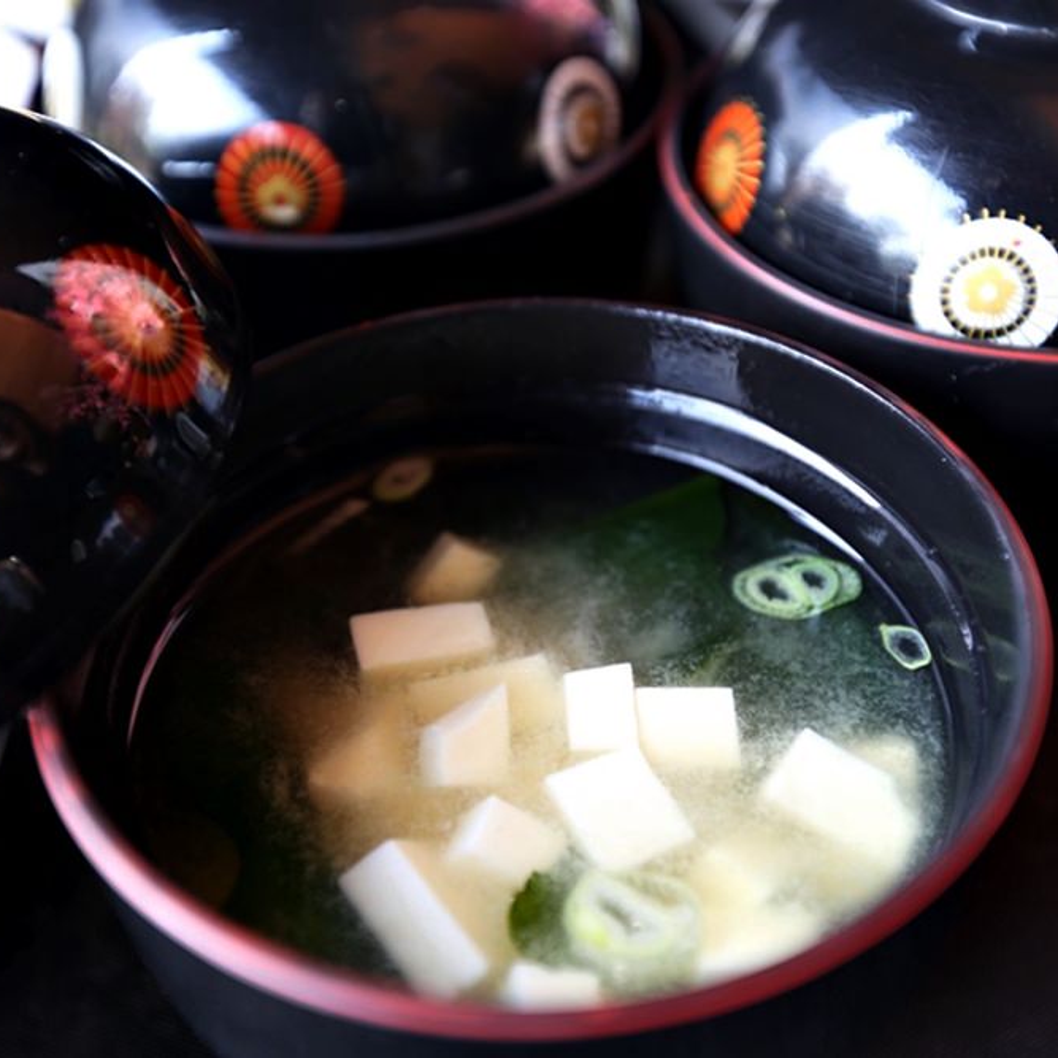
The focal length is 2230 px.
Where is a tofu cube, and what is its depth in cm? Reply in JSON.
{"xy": [841, 801], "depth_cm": 26.6}
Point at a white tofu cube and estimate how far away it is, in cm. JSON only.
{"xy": [509, 673], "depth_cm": 28.4}
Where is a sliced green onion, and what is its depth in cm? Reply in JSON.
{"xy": [633, 928], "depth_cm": 25.1}
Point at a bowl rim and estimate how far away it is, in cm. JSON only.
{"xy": [590, 1020], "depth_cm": 21.3}
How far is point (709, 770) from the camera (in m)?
0.27
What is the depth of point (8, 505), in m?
0.24
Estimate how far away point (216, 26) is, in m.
0.30
